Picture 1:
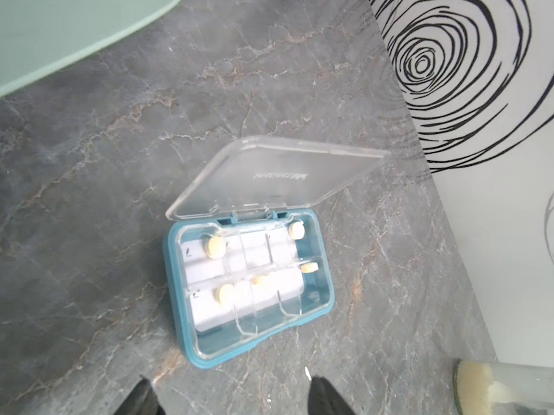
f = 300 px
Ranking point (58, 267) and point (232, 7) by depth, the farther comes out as point (232, 7).
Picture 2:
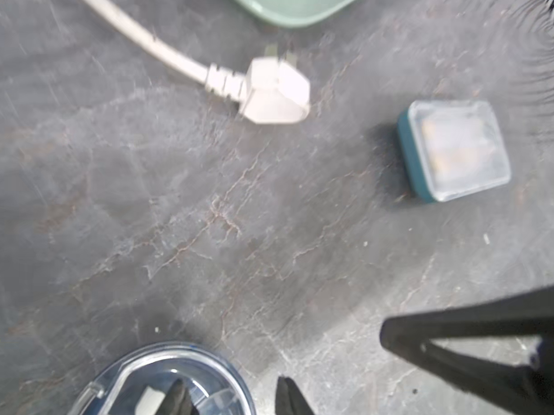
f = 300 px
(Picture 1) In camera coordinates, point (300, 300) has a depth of nineteen centimetres.
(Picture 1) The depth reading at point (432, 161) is fifty centimetres.
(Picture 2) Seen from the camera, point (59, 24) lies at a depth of twelve centimetres.
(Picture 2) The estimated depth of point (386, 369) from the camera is nineteen centimetres.
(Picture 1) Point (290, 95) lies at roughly twenty-six centimetres from the camera.
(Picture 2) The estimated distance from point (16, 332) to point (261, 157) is thirteen centimetres.
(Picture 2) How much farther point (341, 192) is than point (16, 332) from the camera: eleven centimetres.
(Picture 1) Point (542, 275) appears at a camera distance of forty-five centimetres.
